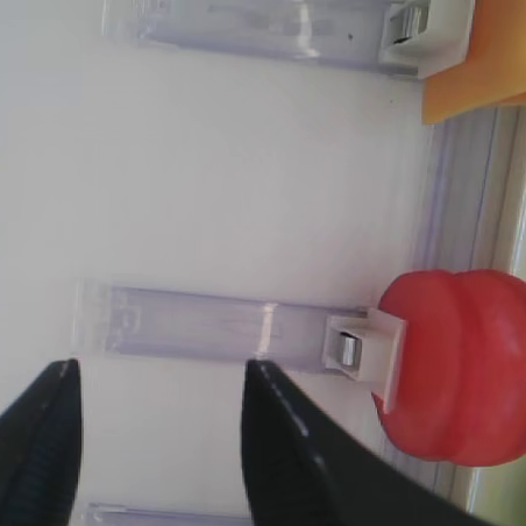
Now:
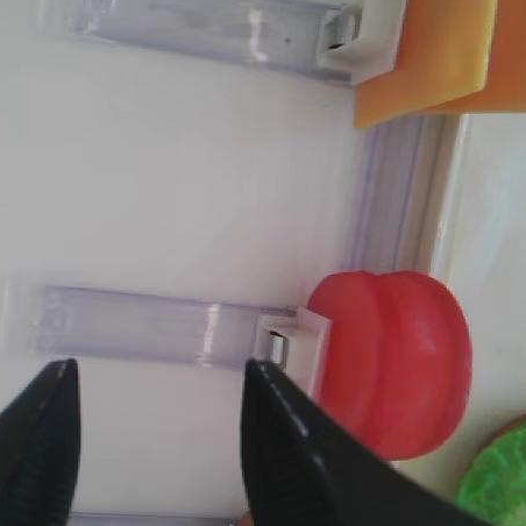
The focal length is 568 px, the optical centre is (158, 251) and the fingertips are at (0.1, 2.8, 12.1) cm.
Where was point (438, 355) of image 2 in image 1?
[522, 357]
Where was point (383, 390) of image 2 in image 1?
[466, 393]
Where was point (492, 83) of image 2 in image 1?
out of view
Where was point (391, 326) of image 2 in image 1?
[471, 327]
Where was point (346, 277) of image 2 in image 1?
[419, 276]
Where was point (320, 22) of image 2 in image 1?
[384, 17]
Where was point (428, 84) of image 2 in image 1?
[502, 75]
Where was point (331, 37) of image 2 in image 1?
[396, 31]
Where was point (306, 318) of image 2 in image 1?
[378, 318]
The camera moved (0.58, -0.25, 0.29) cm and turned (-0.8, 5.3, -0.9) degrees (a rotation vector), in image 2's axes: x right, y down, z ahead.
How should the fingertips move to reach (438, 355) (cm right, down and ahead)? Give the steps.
Same point in image 1: (522, 357)
Lens distortion: small, but the point shifts too little to triangulate reliably
Estimated depth: about 22.3 cm
Right of the camera = (x - centre x) * depth / focal length = (438 - 158) * 22.3 / 568 = 11.0 cm
Down from the camera = (y - centre y) * depth / focal length = (355 - 251) * 22.3 / 568 = 4.1 cm
From the fingertips = (right, down, depth) - fingertips = (11.0, 4.1, 22.3) - (0.1, 2.8, 12.1) = (10.9, 1.3, 10.2) cm
Between the fingers? no
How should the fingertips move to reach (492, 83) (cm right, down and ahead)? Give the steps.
Same point in image 1: out of view, so can't triangulate
Estimated depth: about 22.8 cm
Right of the camera: about 13.2 cm
Down from the camera: about -6.7 cm
From the fingertips = (right, down, depth) - fingertips = (13.2, -6.7, 22.8) - (0.1, 2.8, 12.1) = (13.1, -9.5, 10.7) cm
Between the fingers? no
